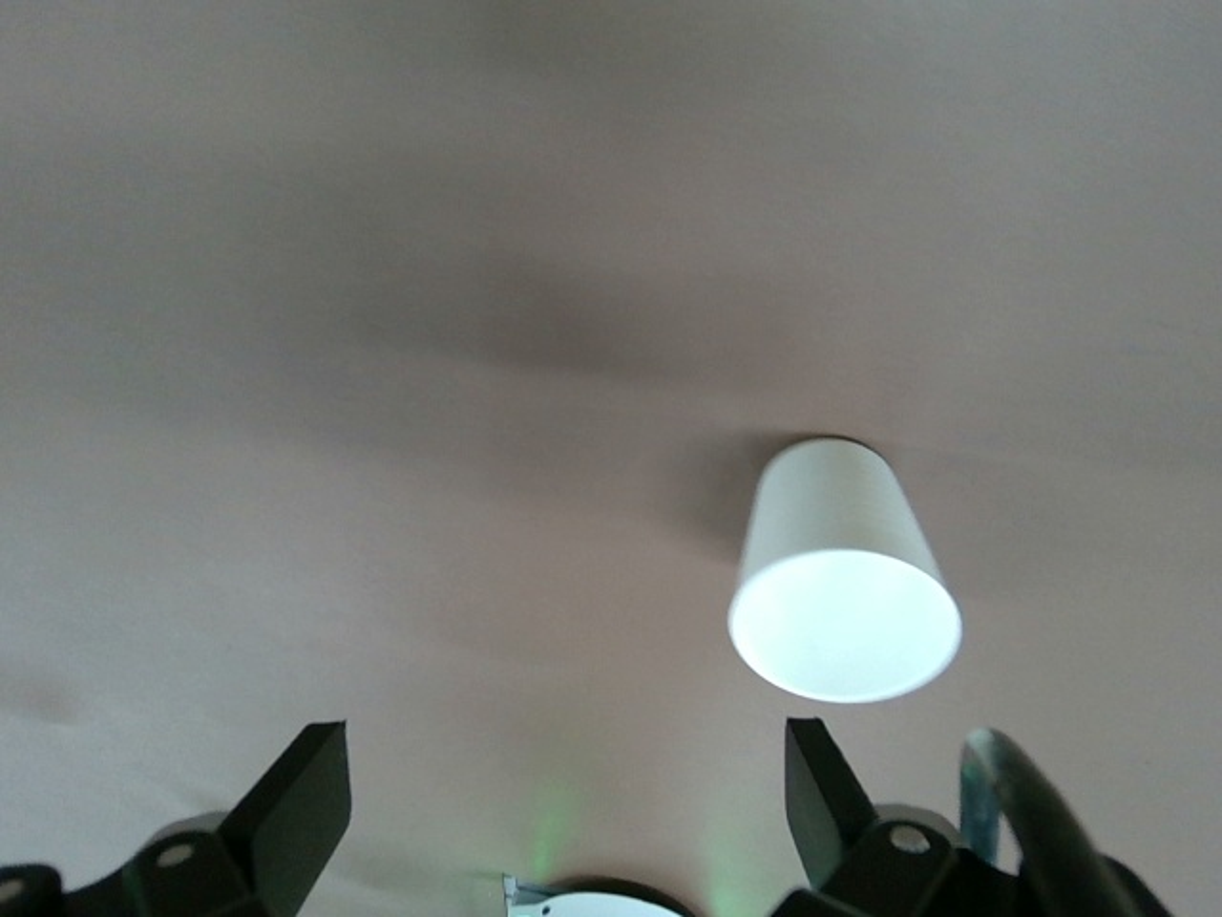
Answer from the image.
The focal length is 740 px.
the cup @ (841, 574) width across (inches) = 3
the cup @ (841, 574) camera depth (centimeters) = 24
